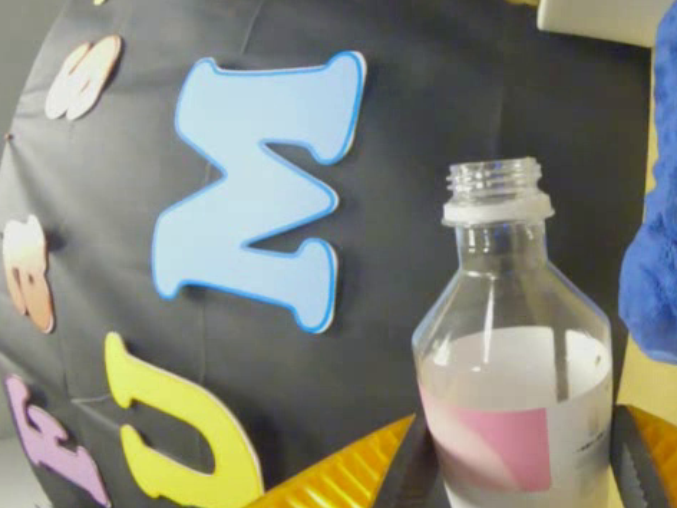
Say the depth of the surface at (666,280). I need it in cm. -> 28.4 cm.
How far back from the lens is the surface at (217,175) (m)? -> 0.615 m.
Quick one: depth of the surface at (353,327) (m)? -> 0.541 m.
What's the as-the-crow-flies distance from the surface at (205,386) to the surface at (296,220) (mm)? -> 306 mm.
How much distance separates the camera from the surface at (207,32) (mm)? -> 651 mm.
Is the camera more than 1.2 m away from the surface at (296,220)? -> No.
